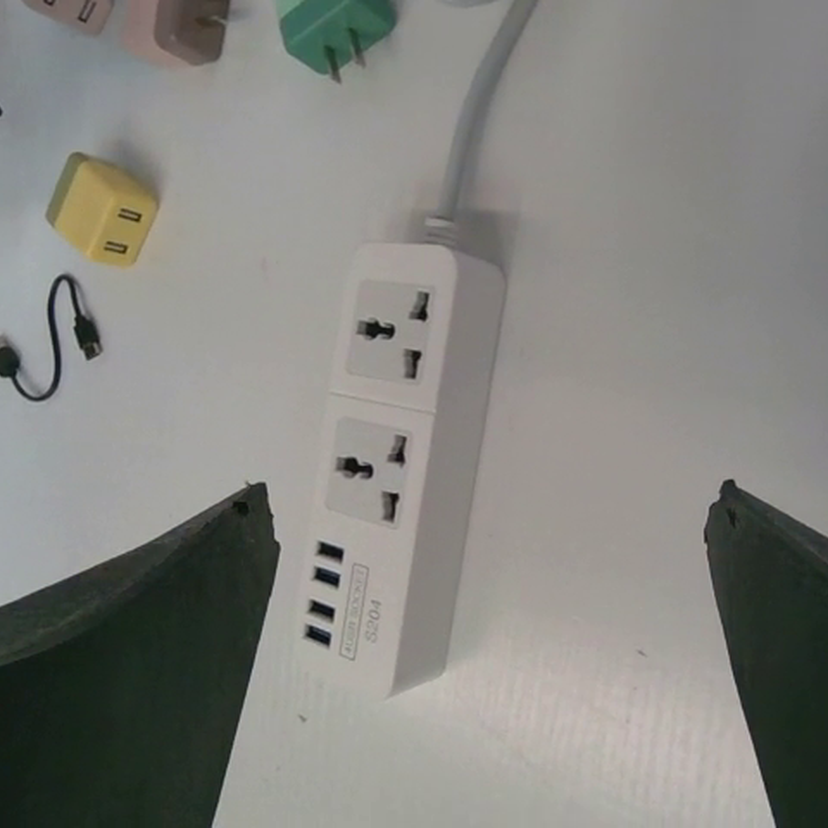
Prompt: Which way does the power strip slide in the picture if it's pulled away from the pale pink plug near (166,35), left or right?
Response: Right

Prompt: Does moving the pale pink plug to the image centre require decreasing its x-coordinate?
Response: No

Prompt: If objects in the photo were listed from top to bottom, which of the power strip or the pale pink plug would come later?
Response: The power strip

